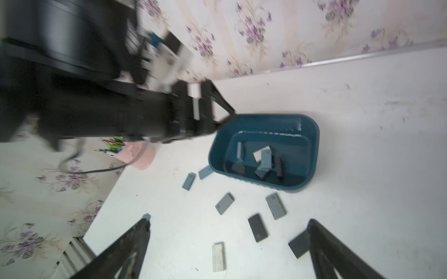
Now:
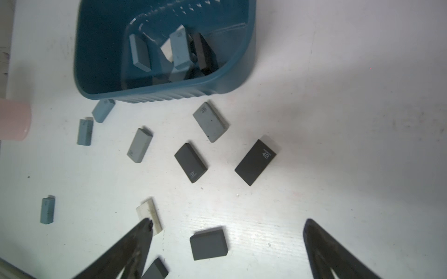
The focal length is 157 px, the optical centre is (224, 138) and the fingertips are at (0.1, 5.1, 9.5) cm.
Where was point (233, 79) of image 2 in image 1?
[296, 190]
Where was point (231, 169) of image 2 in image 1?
[285, 242]
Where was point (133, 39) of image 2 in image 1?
[240, 145]
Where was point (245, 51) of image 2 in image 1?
[308, 183]
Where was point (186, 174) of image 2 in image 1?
[253, 235]
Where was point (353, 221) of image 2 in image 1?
out of view
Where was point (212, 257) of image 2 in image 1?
out of view
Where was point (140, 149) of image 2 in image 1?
[225, 206]
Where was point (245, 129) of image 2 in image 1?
[297, 219]
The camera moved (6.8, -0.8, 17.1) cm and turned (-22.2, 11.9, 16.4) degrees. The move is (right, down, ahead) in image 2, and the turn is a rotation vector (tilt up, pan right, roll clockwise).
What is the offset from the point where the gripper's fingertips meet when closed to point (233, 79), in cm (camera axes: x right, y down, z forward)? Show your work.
Same point in image 1: (296, 190)
Lens distortion: small, but non-square pixels can throw off triangulation
Depth by eye ≈ 15.5 cm
Right of the camera ≈ 0.9 cm
Down from the camera ≈ -5.5 cm
Offset = (right, down, depth) - fingertips = (0.9, -5.5, 15.5) - (0.1, 5.1, 9.5) = (0.8, -10.6, 6.0) cm
Between the fingers? no
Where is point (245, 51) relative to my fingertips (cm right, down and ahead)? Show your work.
Same point in image 1: (308, 183)
Lens distortion: small, but non-square pixels can throw off triangulation
Depth by eye ≈ 12.9 cm
Right of the camera ≈ 1.7 cm
Down from the camera ≈ -6.7 cm
Offset = (right, down, depth) - fingertips = (1.7, -6.7, 12.9) - (0.1, 5.1, 9.5) = (1.6, -11.8, 3.4) cm
Between the fingers? no
